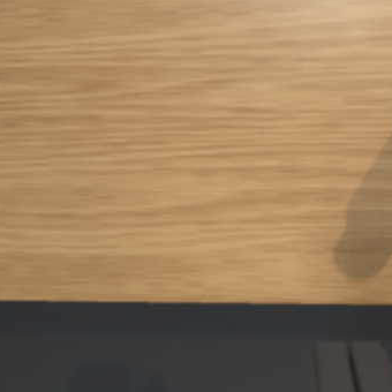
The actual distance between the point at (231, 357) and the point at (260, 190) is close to 386 millimeters.
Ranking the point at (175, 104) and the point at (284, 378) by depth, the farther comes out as the point at (284, 378).
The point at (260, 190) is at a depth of 303 millimeters.
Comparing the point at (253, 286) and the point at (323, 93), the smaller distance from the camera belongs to the point at (323, 93).
